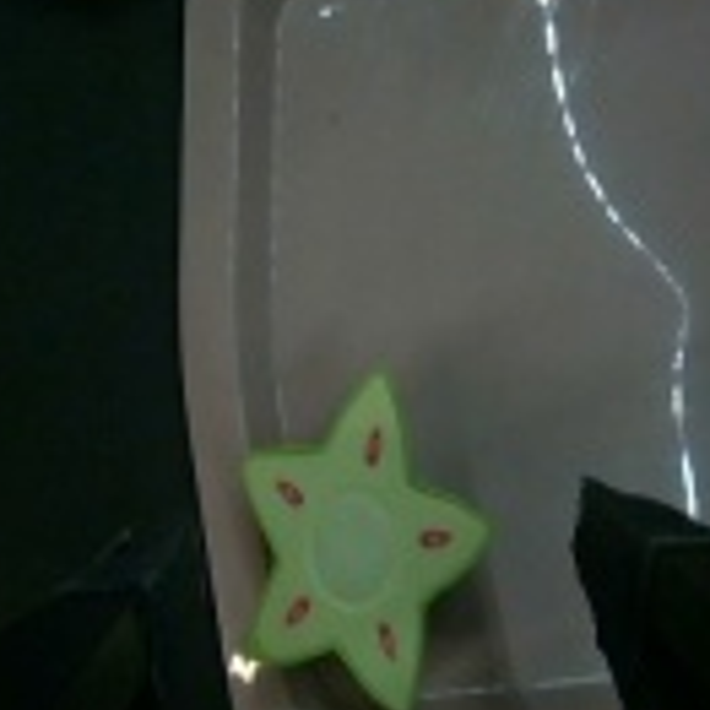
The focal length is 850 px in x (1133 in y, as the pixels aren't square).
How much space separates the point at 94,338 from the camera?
0.773 feet

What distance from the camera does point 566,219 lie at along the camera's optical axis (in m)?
0.226

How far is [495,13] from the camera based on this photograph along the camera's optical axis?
0.232 meters

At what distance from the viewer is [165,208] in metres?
0.237

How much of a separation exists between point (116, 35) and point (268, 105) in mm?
49

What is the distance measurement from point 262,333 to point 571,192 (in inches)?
3.38

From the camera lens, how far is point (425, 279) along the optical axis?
0.742ft

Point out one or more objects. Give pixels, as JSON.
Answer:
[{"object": "starfruit", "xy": [365, 550]}]

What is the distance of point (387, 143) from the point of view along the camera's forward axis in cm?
23.0

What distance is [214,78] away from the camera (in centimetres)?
22.9

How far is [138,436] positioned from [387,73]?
10.0 cm

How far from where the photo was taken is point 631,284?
8.80 inches

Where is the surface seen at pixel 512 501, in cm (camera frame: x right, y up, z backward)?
(4.1, -2.8, -21.9)

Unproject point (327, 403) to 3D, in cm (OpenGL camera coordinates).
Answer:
(-0.7, -1.0, -22.4)

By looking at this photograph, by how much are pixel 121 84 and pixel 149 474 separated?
0.083 metres
